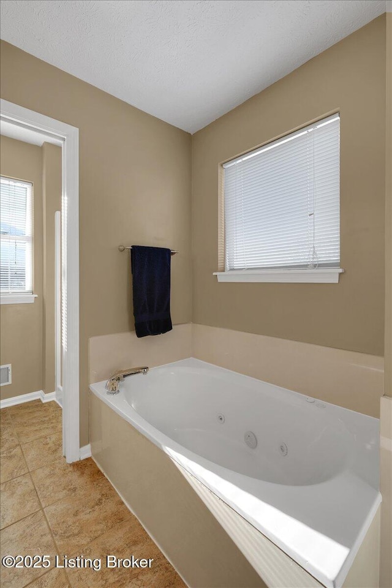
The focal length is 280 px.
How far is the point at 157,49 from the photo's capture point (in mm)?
1619

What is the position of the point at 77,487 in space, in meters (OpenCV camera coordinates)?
(-0.71, 1.15, 1.65)

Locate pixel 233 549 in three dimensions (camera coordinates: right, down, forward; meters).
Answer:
(0.12, 0.81, 0.88)

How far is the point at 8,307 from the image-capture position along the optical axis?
2.67m

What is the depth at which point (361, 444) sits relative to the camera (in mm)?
1249

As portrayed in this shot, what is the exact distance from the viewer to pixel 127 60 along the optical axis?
66.9 inches

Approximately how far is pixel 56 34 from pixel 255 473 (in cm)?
275

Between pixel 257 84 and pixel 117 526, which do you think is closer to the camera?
pixel 117 526

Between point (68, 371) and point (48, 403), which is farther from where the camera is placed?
point (48, 403)

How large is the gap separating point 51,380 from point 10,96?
2423 mm

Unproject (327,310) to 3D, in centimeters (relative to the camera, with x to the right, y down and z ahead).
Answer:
(77, 9, 162)

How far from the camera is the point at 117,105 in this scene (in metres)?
2.04

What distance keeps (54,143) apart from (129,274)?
171cm

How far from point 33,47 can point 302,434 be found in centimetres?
268

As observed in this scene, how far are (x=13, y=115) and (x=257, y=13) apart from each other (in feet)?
4.72

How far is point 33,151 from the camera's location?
9.28 ft

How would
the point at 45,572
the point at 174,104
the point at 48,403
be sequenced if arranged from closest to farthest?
the point at 45,572
the point at 174,104
the point at 48,403

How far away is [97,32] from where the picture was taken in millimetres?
1511

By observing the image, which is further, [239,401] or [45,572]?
[239,401]

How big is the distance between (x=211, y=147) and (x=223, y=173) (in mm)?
256

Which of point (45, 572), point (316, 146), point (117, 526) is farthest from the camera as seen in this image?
point (316, 146)

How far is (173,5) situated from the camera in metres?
1.36

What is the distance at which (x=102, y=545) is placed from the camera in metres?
1.30
